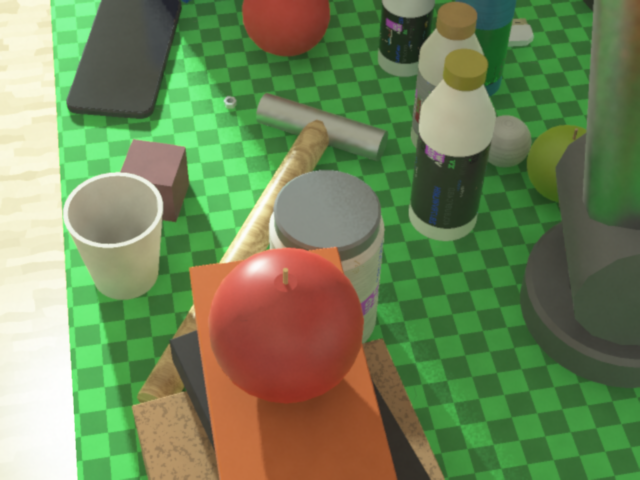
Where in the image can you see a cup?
(116,221)

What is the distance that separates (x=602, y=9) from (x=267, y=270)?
23.4 cm

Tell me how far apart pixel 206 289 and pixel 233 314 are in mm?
94

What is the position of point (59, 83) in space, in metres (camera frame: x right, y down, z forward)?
(-0.231, -0.139, 1.001)

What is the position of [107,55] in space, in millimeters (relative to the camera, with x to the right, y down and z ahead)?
(-191, -165, 1013)

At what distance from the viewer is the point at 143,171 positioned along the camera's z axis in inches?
34.58

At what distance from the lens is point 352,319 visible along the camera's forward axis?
0.573 metres

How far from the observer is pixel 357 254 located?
0.738 metres

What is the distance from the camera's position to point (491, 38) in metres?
0.943

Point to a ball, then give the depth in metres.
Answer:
(509,142), 0.914 metres

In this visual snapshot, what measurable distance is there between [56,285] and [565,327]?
1.352 metres

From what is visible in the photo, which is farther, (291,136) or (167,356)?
(291,136)

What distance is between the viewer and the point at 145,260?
82.2 cm

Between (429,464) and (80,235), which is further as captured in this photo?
(80,235)

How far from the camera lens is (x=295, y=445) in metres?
0.591

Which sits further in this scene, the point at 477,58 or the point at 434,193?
the point at 434,193

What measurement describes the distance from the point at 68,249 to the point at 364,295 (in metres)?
0.254

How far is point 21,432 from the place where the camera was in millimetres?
1809

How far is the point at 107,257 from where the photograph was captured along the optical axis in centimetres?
80.0
